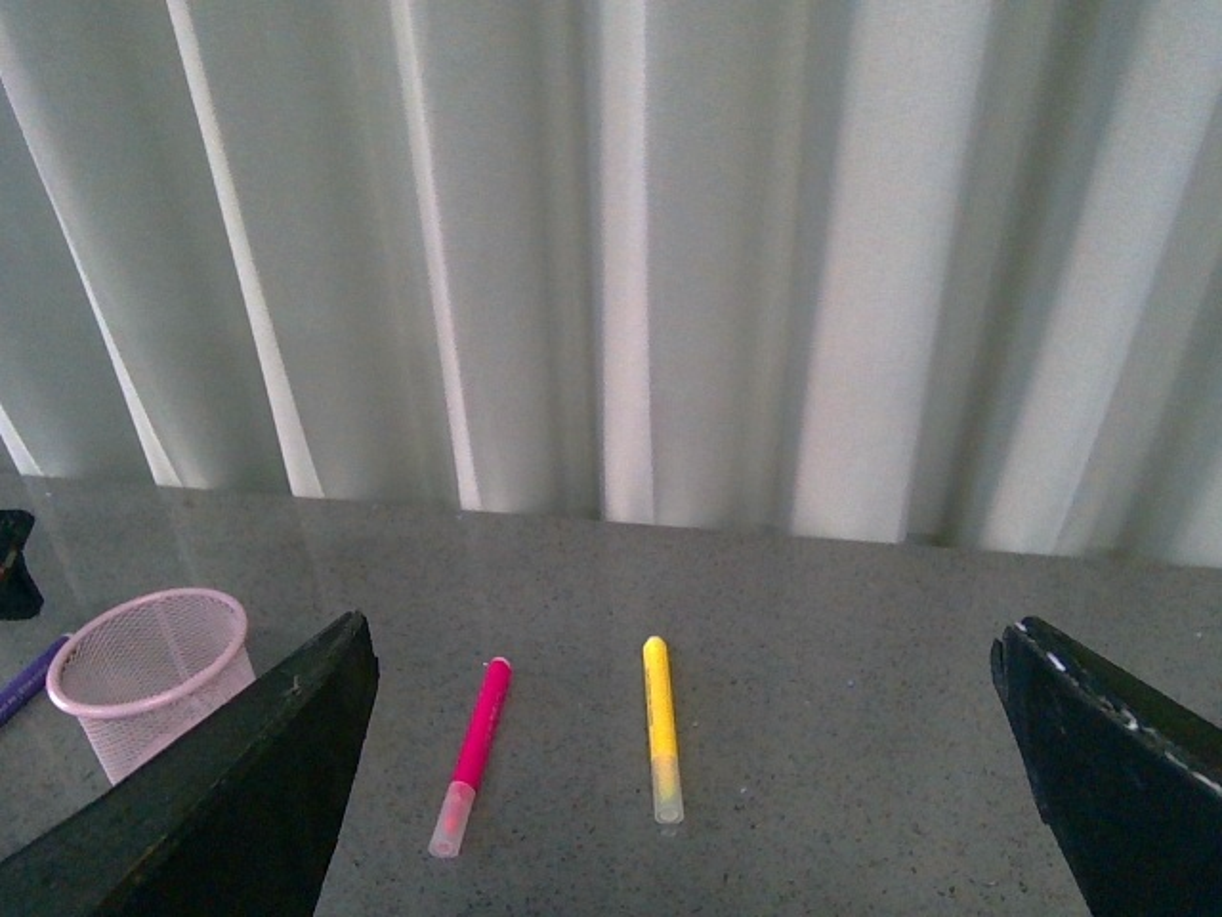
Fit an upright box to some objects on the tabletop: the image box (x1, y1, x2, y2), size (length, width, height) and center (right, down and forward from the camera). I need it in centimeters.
yellow marker: [643, 636, 684, 823], [12.0, 1.6, 1.8], [2.9, 15.8, 44.8] cm

